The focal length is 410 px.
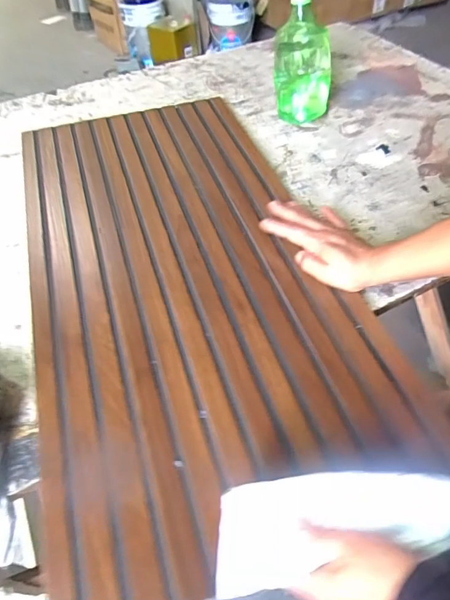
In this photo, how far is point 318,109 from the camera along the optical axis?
0.77m

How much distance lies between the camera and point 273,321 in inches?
18.32

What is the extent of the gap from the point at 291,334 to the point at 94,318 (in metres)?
0.22

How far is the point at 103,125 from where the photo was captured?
76.5 centimetres

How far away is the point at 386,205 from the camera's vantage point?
2.008 feet

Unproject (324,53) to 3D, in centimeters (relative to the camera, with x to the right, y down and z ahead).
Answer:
(16.8, -41.1, 70.6)

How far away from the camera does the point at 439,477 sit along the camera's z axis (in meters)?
0.33

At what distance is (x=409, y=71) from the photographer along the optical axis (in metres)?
0.91

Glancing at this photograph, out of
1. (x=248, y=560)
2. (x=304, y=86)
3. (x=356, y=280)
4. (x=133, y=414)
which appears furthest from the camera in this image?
(x=304, y=86)

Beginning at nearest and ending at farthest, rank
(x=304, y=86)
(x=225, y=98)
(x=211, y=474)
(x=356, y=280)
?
(x=211, y=474) → (x=356, y=280) → (x=304, y=86) → (x=225, y=98)

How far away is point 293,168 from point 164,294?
328 millimetres

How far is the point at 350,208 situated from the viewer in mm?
608

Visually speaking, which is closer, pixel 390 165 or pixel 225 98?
pixel 390 165

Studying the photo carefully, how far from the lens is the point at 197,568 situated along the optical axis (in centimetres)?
31.0

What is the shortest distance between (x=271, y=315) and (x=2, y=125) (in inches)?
26.24

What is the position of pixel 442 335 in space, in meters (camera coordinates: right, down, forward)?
(0.640, 0.107, 1.187)

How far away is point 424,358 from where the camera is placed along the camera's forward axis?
54.79 inches

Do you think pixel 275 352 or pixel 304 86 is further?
pixel 304 86

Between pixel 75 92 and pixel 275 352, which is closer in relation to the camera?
pixel 275 352

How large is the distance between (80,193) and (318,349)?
432mm

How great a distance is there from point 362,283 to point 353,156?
325mm

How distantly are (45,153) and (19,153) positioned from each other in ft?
0.25

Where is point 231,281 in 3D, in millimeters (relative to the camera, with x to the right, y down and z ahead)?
(8, -21, 506)
